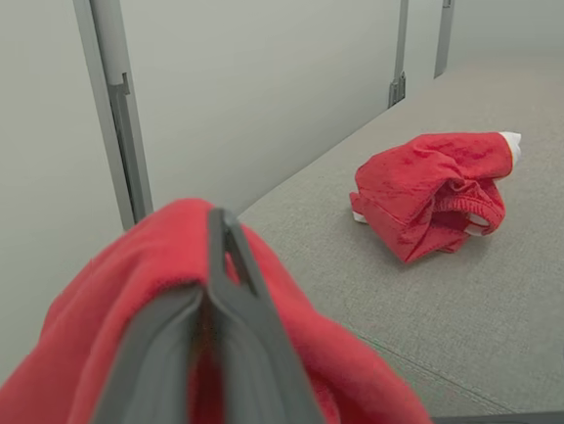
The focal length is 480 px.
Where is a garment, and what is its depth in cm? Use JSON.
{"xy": [427, 202], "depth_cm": 44.2}
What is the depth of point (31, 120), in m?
0.637
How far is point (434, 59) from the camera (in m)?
1.534
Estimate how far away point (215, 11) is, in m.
0.850
